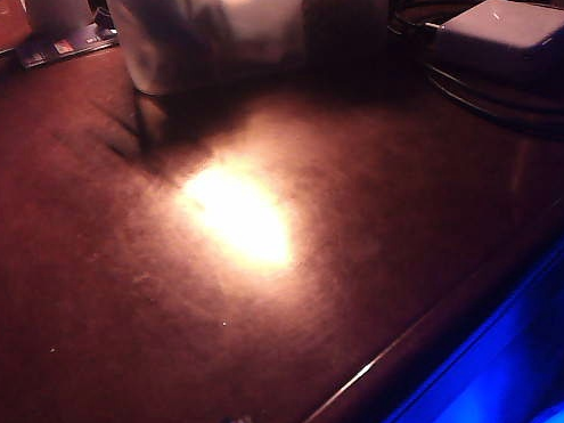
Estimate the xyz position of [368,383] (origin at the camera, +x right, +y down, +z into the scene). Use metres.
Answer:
(0.033, 0.066, 0.199)

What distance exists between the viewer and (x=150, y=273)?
0.846 ft

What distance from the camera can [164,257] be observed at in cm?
26.6

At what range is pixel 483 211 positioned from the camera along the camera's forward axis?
10.65 inches

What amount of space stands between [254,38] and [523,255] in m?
0.260

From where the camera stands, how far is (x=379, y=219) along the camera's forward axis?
0.898 ft

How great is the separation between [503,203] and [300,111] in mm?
161

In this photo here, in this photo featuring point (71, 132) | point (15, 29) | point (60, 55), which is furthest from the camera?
point (15, 29)

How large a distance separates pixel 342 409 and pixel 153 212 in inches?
6.34

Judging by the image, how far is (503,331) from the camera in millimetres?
242

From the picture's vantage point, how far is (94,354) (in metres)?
0.222

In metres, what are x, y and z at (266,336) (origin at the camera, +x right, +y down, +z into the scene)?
(-0.007, 0.054, 0.220)

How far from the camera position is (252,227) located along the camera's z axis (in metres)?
0.279

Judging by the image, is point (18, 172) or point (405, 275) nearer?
point (405, 275)

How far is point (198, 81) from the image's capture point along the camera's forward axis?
417mm

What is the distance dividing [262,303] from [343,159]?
12.4 centimetres

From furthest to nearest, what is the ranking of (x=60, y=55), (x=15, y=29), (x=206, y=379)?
(x=15, y=29) > (x=60, y=55) > (x=206, y=379)

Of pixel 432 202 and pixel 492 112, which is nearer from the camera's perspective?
pixel 432 202

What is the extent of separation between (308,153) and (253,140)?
42mm

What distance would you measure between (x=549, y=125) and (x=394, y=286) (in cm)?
17.0

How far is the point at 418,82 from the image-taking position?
0.391 meters

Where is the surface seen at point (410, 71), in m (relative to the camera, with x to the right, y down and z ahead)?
(0.100, -0.109, 0.408)

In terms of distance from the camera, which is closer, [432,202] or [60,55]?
[432,202]
